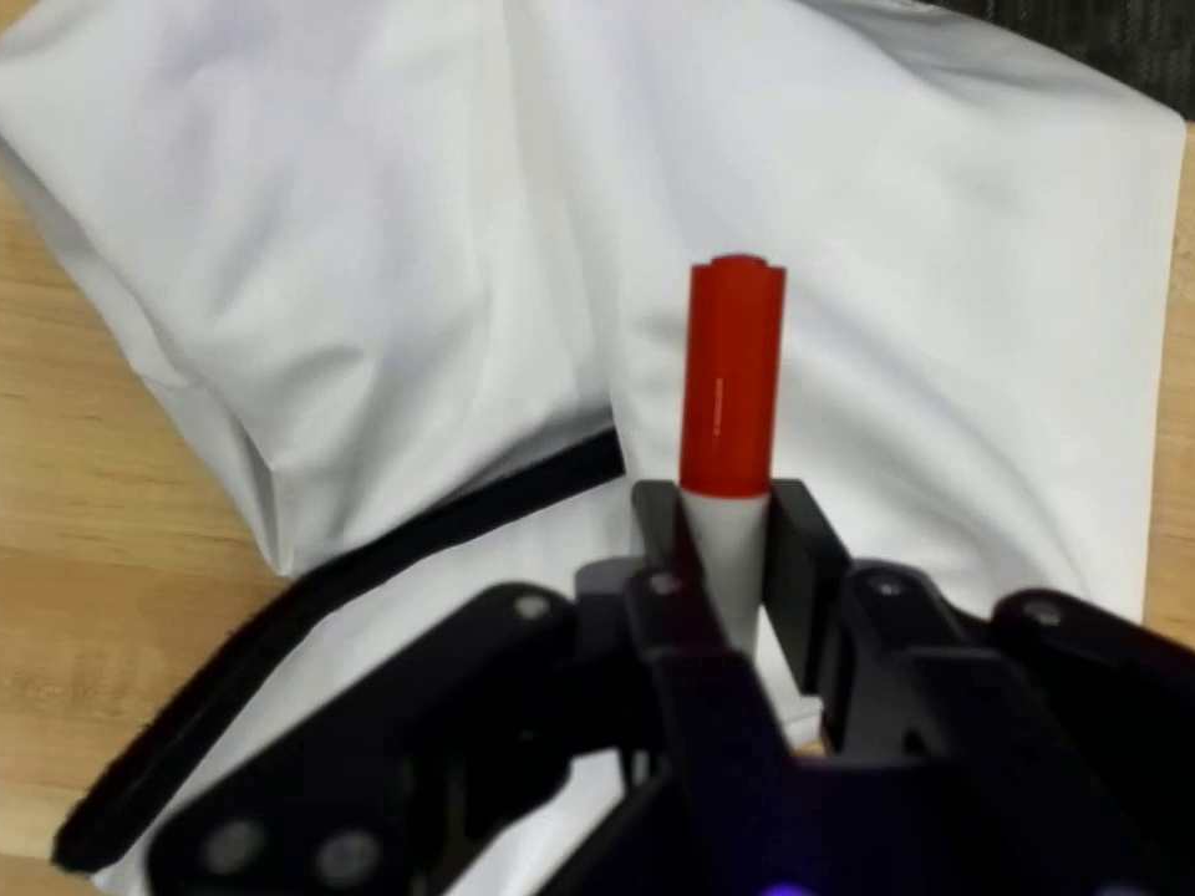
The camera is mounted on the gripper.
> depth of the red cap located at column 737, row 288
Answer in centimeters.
15.2 cm
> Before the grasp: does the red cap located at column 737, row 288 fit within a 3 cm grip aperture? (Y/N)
Y
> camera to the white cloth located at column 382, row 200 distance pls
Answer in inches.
9.9 in
